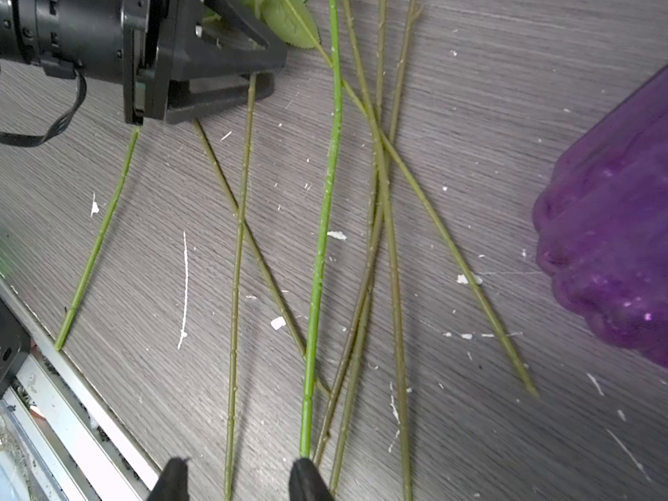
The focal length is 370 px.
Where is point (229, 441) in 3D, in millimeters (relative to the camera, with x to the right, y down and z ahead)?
(-63, 108, 212)

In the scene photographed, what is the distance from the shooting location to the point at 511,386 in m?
0.20

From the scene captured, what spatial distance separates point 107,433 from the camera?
227 mm

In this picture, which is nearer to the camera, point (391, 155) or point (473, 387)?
point (473, 387)

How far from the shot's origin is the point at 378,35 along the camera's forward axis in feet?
0.89

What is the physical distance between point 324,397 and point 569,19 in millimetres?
243

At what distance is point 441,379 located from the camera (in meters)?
0.21

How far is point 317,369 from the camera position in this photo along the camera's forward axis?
0.717ft

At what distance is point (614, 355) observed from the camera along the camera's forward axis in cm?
20.3

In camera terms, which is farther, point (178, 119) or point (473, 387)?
point (178, 119)

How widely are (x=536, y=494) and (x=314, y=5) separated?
313 millimetres

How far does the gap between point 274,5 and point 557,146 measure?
20.5 centimetres

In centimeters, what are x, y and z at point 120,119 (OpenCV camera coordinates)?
(-19.2, -11.1, 30.4)

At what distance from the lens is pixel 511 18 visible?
26.1 centimetres

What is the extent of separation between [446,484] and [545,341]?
0.08 m

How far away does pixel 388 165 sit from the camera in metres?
0.25

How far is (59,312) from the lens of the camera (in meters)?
0.26

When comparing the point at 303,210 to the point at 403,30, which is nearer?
the point at 303,210

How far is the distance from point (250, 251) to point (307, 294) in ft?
0.16

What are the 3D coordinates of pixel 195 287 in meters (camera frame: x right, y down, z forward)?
(-0.098, 0.024, 0.246)

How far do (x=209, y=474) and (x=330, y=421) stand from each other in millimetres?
81
